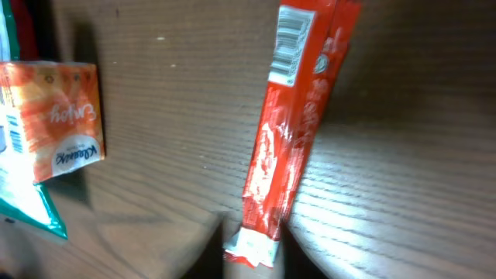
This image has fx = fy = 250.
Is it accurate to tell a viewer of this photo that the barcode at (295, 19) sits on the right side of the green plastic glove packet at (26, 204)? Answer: yes
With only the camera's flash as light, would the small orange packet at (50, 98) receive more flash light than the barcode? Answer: no
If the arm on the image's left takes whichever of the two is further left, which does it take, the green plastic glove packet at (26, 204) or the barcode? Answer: the green plastic glove packet
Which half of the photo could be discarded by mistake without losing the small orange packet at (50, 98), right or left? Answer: right
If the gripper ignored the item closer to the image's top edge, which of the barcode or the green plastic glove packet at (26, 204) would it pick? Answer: the green plastic glove packet
